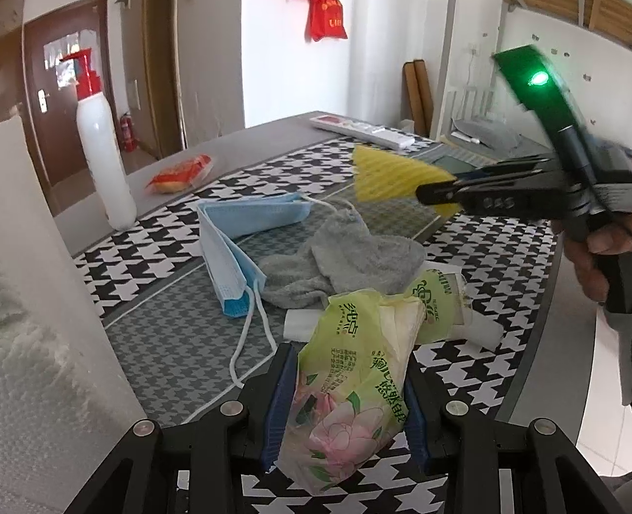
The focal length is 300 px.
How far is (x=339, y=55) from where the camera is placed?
144.2cm

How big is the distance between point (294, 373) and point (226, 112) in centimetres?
155.1

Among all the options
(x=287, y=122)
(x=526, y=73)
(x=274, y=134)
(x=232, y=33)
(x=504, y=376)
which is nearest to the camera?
(x=526, y=73)

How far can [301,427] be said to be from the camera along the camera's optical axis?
0.091m

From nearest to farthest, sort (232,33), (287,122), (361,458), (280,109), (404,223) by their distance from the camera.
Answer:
(361,458)
(404,223)
(287,122)
(232,33)
(280,109)

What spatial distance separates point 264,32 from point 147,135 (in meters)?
2.014

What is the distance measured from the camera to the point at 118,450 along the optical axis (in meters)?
0.055

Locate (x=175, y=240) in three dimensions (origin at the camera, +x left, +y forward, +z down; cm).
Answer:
(13.1, 26.1, -1.6)

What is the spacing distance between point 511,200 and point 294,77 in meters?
1.501

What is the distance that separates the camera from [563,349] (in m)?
0.159

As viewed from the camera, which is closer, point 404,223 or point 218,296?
point 218,296

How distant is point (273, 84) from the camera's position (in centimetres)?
128.6

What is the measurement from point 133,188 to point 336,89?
1548 mm

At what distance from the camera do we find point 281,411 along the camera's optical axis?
0.085m

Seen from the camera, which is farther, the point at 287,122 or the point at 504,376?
the point at 287,122

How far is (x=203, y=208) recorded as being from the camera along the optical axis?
8.43 inches

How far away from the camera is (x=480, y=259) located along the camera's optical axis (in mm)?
236

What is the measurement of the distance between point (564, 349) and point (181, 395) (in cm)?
26.1

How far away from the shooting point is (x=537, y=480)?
41 millimetres

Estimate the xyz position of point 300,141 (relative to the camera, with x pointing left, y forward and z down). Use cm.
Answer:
(2.7, 45.5, -18.1)

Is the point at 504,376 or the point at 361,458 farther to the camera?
the point at 504,376

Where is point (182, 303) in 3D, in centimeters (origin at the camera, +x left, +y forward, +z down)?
(9.7, 20.4, 3.2)

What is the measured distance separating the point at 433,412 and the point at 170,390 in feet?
0.480
